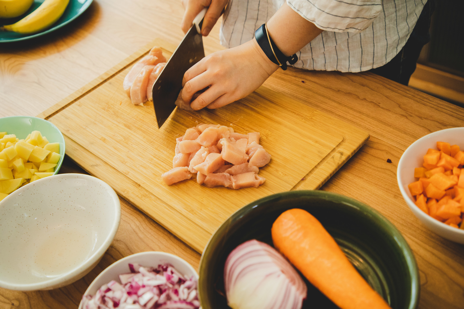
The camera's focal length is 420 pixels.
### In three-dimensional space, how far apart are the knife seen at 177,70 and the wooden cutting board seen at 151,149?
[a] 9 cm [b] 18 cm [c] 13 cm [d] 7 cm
[c]

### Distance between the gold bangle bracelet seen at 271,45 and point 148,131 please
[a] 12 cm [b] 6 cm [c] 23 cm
[c]

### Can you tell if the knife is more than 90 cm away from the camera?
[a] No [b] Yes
[a]

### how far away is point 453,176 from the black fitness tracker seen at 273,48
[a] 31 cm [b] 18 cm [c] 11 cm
[a]

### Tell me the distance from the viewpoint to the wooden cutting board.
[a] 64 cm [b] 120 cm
[a]

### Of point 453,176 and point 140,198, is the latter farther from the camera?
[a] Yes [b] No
[a]

